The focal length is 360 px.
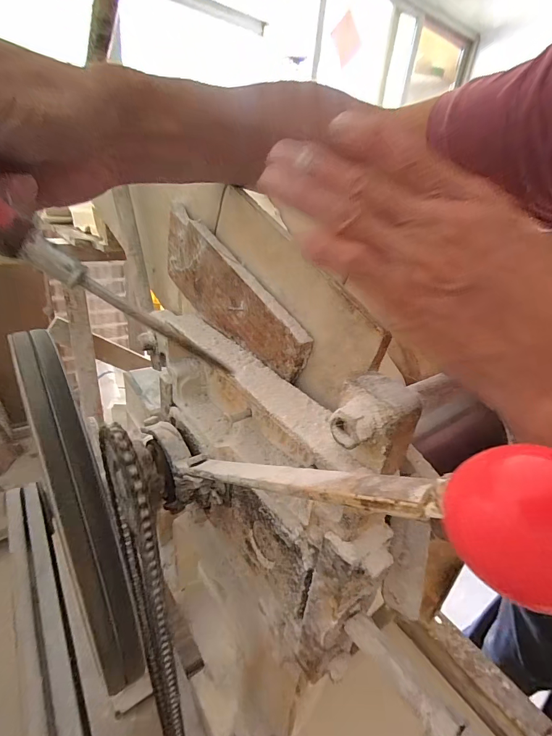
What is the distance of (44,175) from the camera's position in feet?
0.640

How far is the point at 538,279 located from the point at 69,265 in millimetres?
217

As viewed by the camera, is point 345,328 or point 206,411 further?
point 206,411

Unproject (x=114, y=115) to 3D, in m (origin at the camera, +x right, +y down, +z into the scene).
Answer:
(-0.091, -0.143, 0.202)

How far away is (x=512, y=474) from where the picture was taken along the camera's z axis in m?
0.095

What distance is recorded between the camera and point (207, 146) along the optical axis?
258 millimetres

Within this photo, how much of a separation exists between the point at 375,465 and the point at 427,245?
0.381 ft

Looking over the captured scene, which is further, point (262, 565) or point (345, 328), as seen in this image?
point (262, 565)

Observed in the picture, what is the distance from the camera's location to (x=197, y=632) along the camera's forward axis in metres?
0.535

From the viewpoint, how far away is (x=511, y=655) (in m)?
0.614

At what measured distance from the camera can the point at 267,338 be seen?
0.289 m

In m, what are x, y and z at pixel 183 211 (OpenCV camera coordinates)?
(-0.092, -0.157, 0.357)

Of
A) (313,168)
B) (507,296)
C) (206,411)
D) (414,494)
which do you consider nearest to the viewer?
(414,494)

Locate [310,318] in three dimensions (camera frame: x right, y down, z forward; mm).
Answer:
(26, -37, 268)

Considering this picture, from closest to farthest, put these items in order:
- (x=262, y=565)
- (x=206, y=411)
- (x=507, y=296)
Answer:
(x=507, y=296) < (x=262, y=565) < (x=206, y=411)

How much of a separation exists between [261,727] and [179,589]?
22.2 cm

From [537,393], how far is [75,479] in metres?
0.373

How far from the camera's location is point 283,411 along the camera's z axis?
9.52 inches

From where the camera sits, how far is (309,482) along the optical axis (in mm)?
166

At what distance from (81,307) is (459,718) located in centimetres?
79.3

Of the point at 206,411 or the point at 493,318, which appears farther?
the point at 206,411

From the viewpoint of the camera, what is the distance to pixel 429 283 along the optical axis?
0.175 m

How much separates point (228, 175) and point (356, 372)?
0.617ft
